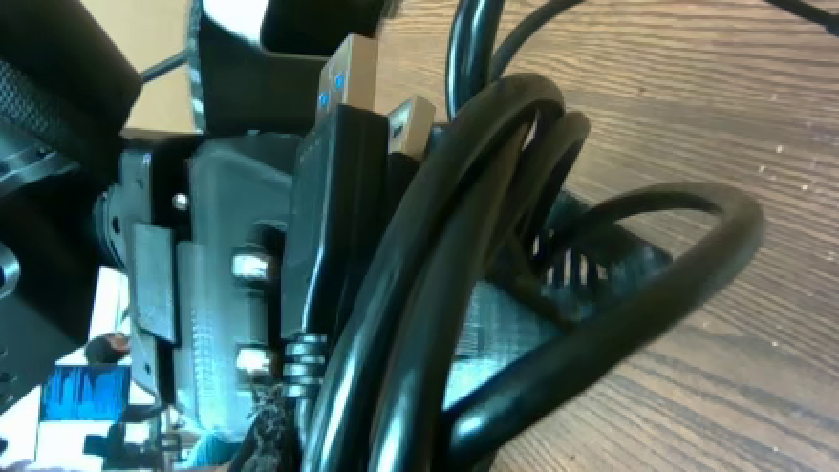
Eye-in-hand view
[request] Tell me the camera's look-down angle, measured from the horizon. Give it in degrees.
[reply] 26
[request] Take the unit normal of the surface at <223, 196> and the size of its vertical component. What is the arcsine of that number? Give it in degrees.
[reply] 42
